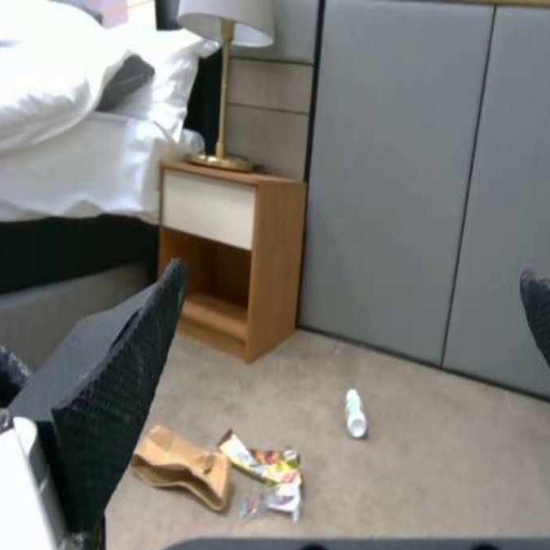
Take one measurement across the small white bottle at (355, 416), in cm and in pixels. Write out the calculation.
Real size ≈ 11.6 cm
Edge pixels: (354, 389), (357, 438)
Size in the image = √((357 − 354)² + (438 − 389)²) = 49 px
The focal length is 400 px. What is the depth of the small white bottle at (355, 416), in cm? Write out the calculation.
Depth = focal length × real size ÷ size in the image = 400 × 11.6 ÷ 49 = 94.7 cm
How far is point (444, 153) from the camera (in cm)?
127.6
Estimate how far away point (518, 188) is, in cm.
121.8
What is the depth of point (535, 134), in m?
1.184
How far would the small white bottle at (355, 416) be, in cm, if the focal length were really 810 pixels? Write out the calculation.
Depth = focal length × real size ÷ size in the image = 810 × 11.6 ÷ 49 = 191.8 cm
